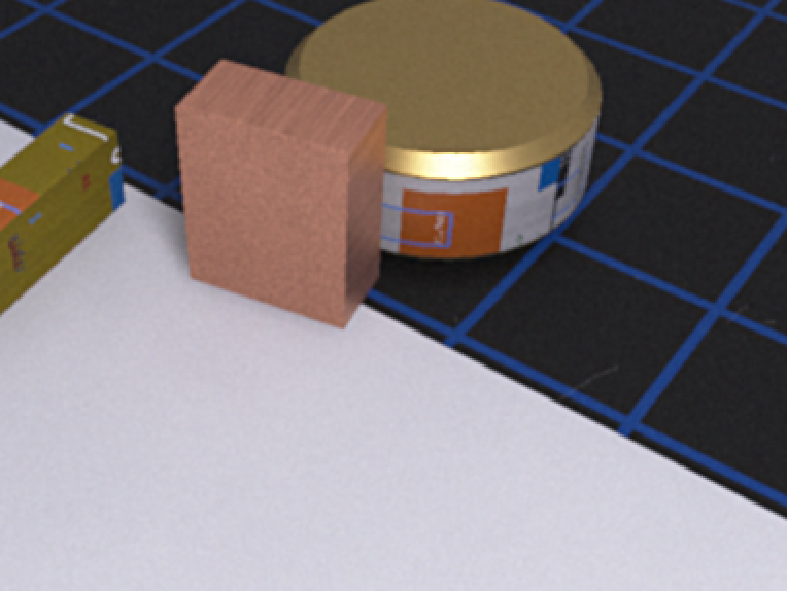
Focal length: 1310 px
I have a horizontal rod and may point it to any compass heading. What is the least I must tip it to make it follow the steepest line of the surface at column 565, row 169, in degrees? around 90 deg
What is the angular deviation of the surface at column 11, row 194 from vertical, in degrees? around 90 deg
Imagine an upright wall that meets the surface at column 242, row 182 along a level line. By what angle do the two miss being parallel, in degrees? around 0 deg
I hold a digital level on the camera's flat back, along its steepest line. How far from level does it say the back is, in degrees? around 47 deg
